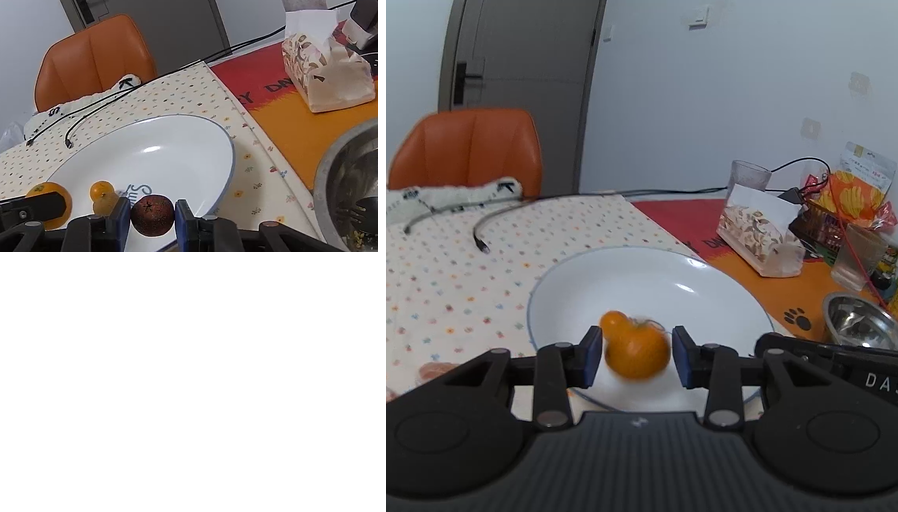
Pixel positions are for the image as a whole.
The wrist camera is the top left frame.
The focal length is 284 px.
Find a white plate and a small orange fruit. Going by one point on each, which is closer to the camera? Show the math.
White plate: at (164, 144), depth ~ 31.3 cm
Small orange fruit: at (101, 191), depth ~ 26.9 cm
Depths: 26.9 < 31.3
Closer to the camera: small orange fruit
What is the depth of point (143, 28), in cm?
166.7
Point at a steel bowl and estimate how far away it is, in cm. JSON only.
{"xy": [335, 159], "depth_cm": 15.8}
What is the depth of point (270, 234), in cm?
8.1
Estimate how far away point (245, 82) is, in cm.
42.6
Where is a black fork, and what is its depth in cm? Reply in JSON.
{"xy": [373, 212], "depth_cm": 14.5}
